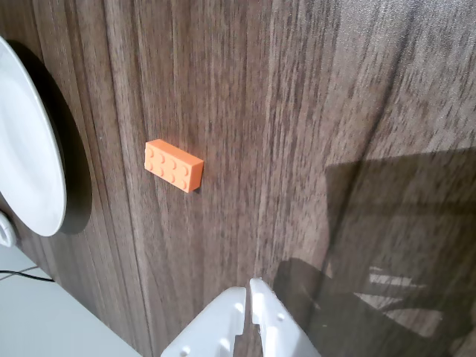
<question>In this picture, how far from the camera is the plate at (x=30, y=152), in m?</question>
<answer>I'd say 0.257 m.</answer>
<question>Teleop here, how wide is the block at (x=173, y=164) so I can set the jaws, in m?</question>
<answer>Best guess: 0.020 m.</answer>
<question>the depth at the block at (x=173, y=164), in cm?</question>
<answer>14.2 cm from the camera.</answer>
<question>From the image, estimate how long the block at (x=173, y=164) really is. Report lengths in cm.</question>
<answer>I make the block at (x=173, y=164) about 3.7 cm.</answer>
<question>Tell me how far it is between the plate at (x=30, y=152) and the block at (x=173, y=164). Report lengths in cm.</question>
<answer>19.9 cm</answer>
